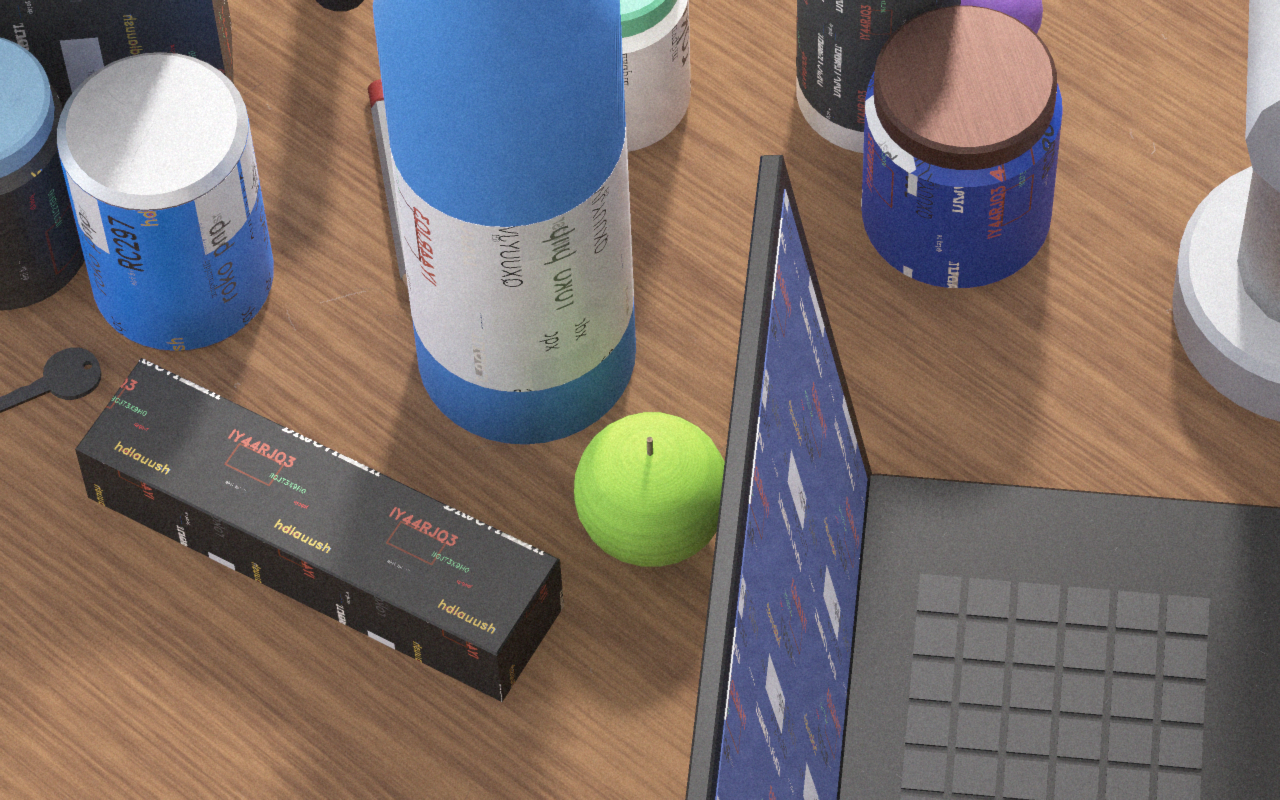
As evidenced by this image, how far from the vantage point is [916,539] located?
5.420ft

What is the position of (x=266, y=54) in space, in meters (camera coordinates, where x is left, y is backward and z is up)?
(0.157, -1.795, 0.145)

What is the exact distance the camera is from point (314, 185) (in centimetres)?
176.0

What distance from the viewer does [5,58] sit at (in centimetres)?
166.7

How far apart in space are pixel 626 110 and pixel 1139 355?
0.753 feet

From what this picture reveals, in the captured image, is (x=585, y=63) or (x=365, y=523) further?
(x=365, y=523)

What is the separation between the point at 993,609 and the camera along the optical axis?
1.634 m

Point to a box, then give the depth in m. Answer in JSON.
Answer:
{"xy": [322, 529], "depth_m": 1.629}

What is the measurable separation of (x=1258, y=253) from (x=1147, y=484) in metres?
0.101

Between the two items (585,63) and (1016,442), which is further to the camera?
(1016,442)

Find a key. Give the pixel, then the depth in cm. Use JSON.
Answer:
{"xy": [60, 379], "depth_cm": 171.0}

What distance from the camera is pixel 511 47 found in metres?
1.484

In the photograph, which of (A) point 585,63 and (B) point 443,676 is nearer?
(A) point 585,63

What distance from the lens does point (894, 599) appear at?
1638mm

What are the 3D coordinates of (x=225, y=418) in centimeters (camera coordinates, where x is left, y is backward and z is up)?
(16.1, -165.6, -0.7)

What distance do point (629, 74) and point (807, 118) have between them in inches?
3.69

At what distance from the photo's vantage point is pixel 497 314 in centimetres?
161.2

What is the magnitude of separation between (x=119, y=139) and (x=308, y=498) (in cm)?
15.6

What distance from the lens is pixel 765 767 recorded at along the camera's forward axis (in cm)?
145.0
